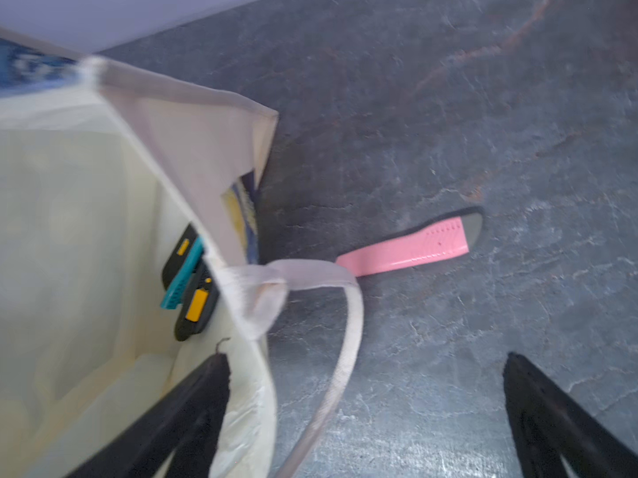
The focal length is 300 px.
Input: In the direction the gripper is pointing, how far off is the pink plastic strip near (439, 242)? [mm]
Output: 179 mm
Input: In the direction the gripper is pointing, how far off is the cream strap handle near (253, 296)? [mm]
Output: 45 mm
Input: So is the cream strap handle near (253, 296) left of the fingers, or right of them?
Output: Left
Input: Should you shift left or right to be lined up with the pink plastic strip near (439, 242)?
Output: Right
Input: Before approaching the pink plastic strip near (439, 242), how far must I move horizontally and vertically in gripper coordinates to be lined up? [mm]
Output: Right by 71 mm, then down by 69 mm
